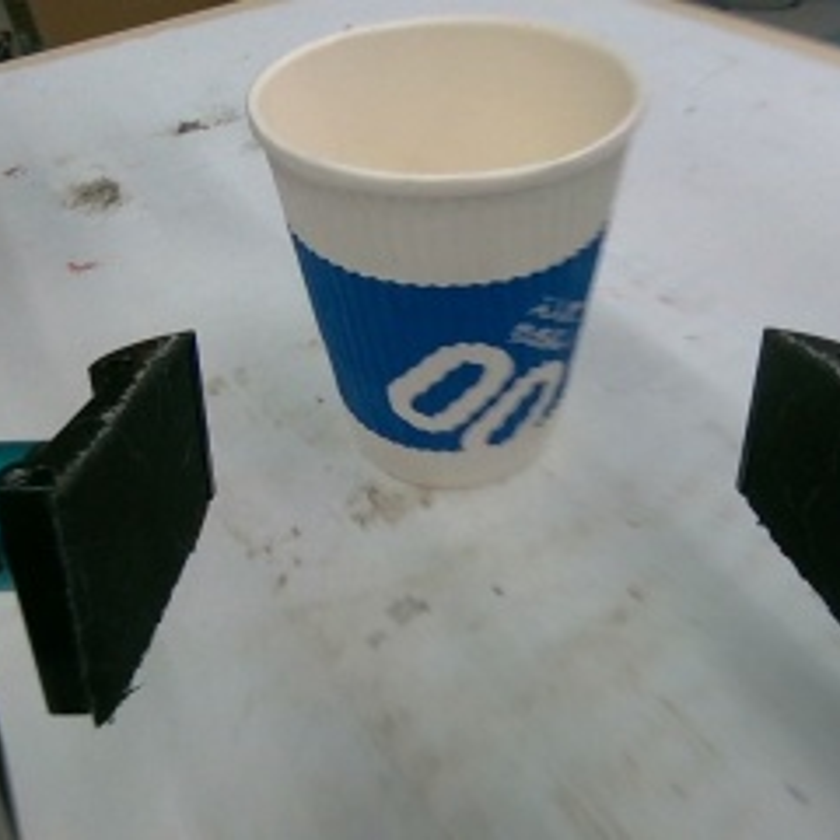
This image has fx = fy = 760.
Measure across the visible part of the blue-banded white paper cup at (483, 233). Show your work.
True size ≈ 6.3 cm
Edges: (311, 291), (613, 191)
Size in pixels = √((613 - 311)² + (291 - 191)²) = 318 px
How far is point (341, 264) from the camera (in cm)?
14.7
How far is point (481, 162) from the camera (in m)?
0.186
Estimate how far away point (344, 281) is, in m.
0.150
